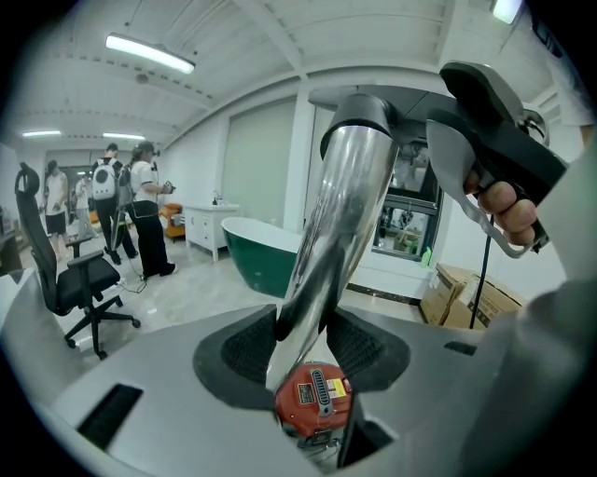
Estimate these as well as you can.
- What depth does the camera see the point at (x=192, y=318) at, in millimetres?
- About 838 mm
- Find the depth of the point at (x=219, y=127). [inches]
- About 80.3 in
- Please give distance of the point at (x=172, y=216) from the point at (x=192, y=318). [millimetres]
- About 2183 mm
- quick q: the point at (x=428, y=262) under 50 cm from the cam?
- No
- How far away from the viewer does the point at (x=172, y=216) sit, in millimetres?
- About 2046 mm
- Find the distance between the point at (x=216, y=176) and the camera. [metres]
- About 2.206 m
